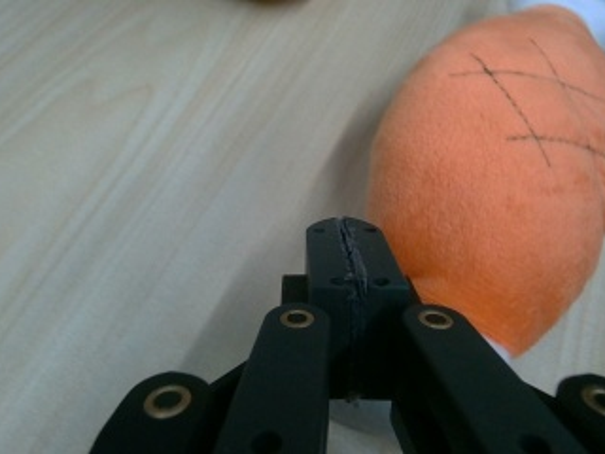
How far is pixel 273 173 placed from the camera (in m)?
0.152

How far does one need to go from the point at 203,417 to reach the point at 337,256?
4.5 cm

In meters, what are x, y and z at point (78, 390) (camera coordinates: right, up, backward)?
(-0.064, -0.047, -0.116)

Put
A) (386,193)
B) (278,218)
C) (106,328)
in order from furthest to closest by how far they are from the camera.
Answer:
(278,218) > (106,328) > (386,193)

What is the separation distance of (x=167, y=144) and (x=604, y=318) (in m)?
0.169

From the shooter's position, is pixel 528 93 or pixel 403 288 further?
pixel 528 93

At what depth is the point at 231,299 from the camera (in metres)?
0.132

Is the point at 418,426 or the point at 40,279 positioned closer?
the point at 418,426

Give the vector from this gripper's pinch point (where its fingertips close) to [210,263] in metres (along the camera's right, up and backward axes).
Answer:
(-0.041, -0.006, -0.023)

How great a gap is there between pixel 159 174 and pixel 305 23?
0.326 ft

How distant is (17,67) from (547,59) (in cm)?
18.8

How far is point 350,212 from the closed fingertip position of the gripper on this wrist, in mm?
39

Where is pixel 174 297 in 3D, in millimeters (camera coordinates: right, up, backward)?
(-40, -23, -130)

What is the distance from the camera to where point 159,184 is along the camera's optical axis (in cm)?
14.5

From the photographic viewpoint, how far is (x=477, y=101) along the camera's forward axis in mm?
113

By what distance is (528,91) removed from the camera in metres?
0.112

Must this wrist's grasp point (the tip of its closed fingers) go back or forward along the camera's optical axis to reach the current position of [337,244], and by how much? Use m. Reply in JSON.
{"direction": "back", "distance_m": 0.018}

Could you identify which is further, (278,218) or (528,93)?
(278,218)

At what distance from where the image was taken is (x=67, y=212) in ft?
0.451

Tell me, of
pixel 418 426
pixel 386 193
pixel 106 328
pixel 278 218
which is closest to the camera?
pixel 418 426

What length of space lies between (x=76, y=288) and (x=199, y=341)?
0.042 m

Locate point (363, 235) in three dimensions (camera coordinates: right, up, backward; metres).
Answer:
(0.015, -0.002, -0.097)

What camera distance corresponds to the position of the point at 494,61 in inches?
4.50

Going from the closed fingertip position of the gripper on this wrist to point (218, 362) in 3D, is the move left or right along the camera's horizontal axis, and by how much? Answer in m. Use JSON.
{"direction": "left", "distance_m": 0.036}

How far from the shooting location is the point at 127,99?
159mm

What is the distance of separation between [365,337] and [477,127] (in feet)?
0.209

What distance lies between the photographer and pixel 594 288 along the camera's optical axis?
5.78 inches
